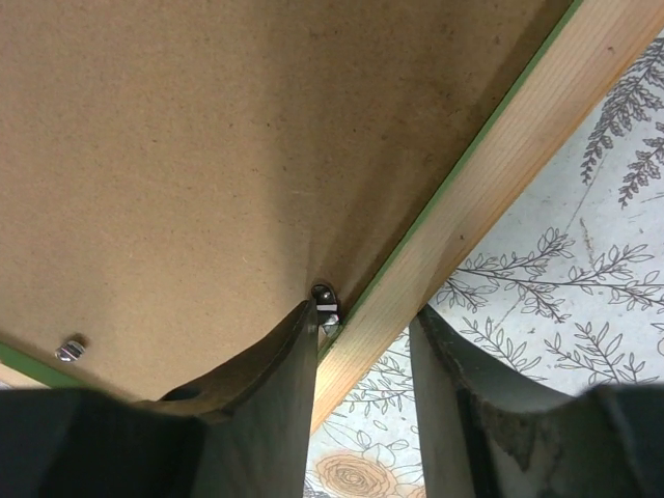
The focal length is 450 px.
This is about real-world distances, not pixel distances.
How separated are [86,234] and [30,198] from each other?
0.02m

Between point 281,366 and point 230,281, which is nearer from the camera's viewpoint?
point 281,366

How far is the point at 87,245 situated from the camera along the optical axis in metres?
0.16

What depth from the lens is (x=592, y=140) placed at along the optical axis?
10.9 centimetres

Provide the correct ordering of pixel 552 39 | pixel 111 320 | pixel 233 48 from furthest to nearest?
1. pixel 111 320
2. pixel 233 48
3. pixel 552 39

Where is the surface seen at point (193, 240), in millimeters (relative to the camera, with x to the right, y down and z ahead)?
(-44, -3, 146)

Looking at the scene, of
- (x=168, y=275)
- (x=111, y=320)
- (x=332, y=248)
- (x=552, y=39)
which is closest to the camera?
(x=552, y=39)

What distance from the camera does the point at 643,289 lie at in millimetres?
126

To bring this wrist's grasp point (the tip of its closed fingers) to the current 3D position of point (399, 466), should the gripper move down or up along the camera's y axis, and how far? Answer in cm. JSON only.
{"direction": "down", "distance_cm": 8.1}

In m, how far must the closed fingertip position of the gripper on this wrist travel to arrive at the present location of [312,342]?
0.03

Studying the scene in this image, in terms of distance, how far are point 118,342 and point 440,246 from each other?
136 millimetres

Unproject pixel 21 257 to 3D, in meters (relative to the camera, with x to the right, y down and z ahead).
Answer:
(-0.113, 0.003, 0.171)

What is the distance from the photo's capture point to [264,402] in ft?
0.24

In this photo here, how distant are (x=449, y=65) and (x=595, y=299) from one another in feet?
0.28

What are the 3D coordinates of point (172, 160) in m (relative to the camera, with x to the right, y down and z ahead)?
(-0.045, -0.025, 0.131)

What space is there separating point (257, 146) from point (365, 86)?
3.4 cm

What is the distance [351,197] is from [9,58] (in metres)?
0.10

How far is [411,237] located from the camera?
4.81 inches

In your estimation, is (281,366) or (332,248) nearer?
(281,366)

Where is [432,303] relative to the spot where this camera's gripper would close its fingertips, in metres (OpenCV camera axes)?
(0.023, -0.002, 0.001)

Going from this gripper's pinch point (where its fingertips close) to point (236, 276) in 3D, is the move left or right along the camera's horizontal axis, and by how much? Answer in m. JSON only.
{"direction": "left", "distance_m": 0.042}

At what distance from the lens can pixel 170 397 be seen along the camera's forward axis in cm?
7.4

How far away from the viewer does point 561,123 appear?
96 mm

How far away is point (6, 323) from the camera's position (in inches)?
7.73

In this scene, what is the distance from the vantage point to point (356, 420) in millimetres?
194

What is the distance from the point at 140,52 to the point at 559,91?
10.1 centimetres

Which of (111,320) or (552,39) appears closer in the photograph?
(552,39)
